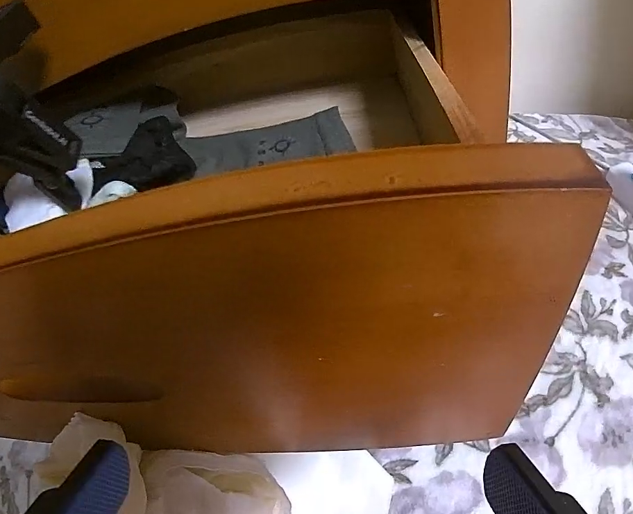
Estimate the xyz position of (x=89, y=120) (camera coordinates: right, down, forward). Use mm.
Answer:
(-185, -120, 306)

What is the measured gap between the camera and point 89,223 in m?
0.10

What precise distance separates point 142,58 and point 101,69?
4.6 cm

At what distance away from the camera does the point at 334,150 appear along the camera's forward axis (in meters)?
0.27

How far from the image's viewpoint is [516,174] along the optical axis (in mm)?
81

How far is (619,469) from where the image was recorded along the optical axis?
0.786 feet

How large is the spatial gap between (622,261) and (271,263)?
43.8 cm

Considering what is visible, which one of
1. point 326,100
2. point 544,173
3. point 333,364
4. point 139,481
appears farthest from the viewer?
point 326,100

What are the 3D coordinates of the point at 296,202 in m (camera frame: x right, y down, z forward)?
(-0.004, -0.011, 0.087)

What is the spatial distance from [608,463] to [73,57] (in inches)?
19.51

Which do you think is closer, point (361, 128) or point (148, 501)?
point (148, 501)

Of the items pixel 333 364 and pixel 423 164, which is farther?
pixel 333 364

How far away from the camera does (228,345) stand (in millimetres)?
124

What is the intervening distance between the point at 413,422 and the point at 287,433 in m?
0.06

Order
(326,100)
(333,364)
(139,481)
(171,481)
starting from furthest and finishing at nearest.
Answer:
(326,100) > (171,481) > (139,481) > (333,364)

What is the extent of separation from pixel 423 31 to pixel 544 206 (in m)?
0.23

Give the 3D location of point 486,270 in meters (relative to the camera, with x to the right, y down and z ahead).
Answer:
(0.041, 0.002, 0.097)

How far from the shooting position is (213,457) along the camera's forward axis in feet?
0.64

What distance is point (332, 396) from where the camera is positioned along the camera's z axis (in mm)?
146

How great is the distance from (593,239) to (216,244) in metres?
0.09

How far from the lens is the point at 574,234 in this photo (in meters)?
0.09

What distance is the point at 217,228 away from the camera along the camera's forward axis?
0.09 meters

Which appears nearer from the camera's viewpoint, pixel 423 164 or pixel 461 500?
pixel 423 164
